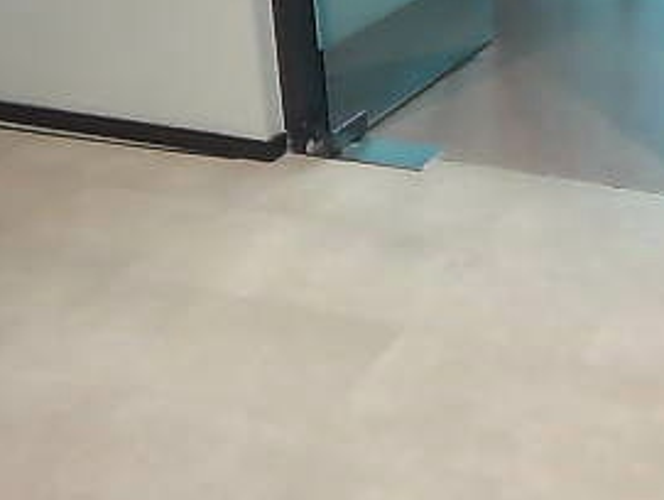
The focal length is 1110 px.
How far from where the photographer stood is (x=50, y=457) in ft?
5.643

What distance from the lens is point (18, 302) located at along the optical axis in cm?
214.9

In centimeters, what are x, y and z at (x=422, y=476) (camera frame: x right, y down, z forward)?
(12.7, 31.5, 158.2)

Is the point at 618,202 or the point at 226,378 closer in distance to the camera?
the point at 226,378

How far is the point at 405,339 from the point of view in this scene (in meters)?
1.903

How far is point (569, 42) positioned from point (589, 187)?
1.110 meters

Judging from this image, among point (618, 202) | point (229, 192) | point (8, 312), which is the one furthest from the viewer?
point (229, 192)

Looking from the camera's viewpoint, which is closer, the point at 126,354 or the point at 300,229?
the point at 126,354

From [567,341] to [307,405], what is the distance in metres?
0.441

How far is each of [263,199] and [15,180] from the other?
0.601 metres

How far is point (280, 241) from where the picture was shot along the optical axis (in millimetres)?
2282

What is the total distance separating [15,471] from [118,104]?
1.328 m

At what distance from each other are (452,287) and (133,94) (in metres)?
1.127

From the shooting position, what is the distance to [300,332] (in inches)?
77.22

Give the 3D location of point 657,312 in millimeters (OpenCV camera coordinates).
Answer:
(566, 113, 1903)

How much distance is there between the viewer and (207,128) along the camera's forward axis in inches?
107.91

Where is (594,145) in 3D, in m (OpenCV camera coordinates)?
(0.619, -0.245, 2.587)

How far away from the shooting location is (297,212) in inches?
94.31

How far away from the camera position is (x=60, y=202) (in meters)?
2.555

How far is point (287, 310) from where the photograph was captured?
6.677ft

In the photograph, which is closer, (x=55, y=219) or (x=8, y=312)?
(x=8, y=312)

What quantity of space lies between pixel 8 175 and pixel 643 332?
61.22 inches

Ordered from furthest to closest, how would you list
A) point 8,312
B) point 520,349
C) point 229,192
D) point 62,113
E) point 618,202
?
point 62,113, point 229,192, point 618,202, point 8,312, point 520,349
